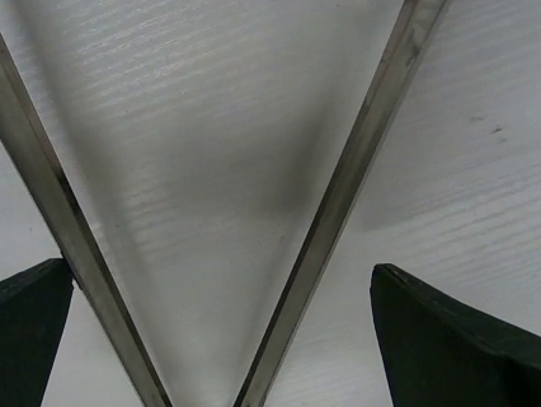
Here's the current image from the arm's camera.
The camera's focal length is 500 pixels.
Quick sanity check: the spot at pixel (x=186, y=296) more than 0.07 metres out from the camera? yep
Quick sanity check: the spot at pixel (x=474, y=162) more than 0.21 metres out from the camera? nope
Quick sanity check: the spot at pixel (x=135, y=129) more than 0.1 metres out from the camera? yep
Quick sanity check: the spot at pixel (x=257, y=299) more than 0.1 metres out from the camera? yep
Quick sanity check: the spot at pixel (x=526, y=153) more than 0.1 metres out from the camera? yep
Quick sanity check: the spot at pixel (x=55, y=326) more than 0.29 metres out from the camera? nope
